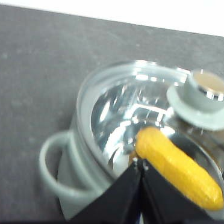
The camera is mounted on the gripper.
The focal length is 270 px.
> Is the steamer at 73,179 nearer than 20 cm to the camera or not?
no
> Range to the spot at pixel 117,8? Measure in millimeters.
The depth is 798 mm.
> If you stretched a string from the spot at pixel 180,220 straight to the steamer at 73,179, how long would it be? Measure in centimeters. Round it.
About 20 cm, straight-line.
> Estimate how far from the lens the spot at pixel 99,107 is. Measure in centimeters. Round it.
32 cm from the camera.
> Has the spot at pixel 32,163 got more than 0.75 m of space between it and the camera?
no
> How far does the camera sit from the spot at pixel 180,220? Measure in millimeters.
The camera is 77 mm from the spot at pixel 180,220.
